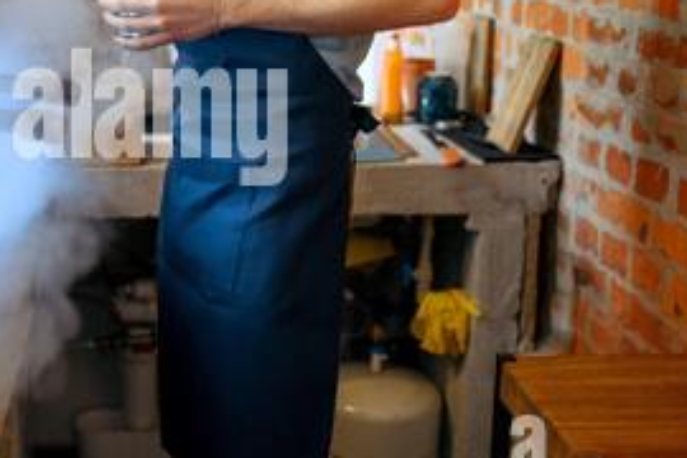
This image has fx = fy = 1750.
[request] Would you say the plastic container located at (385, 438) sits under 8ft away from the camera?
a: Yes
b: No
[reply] b: No
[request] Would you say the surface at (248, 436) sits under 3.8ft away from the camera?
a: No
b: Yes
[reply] a: No
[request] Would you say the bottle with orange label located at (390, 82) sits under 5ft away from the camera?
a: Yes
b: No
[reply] b: No
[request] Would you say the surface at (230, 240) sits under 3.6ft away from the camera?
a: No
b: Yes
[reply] a: No
